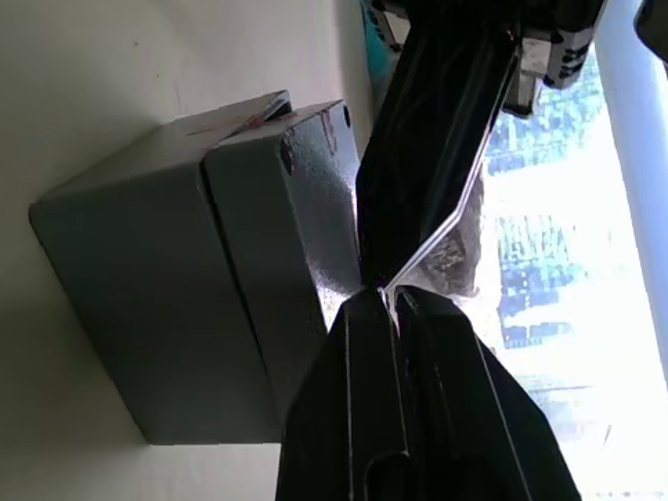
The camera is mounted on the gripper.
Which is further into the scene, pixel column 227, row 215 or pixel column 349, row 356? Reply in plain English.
Pixel column 227, row 215 sits farther back.
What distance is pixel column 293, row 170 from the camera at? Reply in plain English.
The camera is 9.9 centimeters from pixel column 293, row 170.
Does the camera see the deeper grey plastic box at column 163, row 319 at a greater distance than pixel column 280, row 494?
Yes
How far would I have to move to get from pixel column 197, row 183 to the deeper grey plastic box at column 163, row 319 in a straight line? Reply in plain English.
Approximately 3.1 centimeters.
